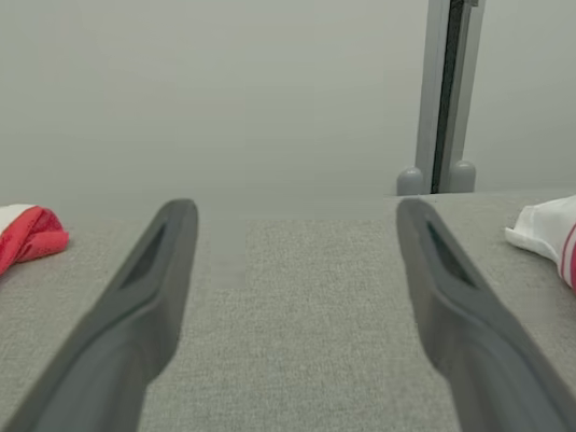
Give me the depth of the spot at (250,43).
Relative to the camera, the spot at (250,43) sits at a depth of 69.3 centimetres.
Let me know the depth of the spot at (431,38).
The distance from the camera to the spot at (431,38) is 70.6 centimetres.
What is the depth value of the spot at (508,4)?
The camera sees the spot at (508,4) at a depth of 69.8 centimetres.
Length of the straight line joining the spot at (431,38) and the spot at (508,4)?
The spot at (431,38) and the spot at (508,4) sit about 11.4 centimetres from each other.
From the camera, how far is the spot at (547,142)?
The spot at (547,142) is at a depth of 79.3 centimetres.
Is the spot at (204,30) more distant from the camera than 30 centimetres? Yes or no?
Yes.
